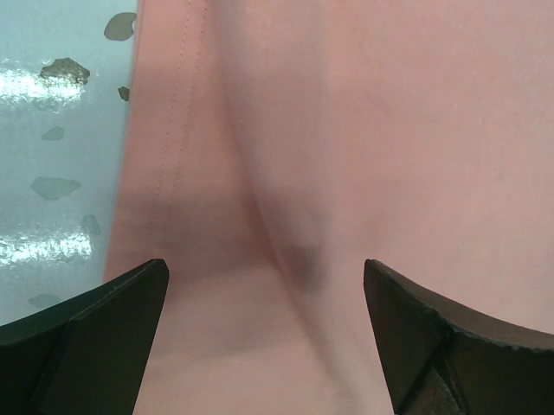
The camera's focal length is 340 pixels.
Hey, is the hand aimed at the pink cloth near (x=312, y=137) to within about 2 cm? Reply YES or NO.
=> NO
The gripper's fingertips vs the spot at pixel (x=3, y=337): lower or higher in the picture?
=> higher
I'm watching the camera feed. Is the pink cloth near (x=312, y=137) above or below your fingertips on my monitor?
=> above
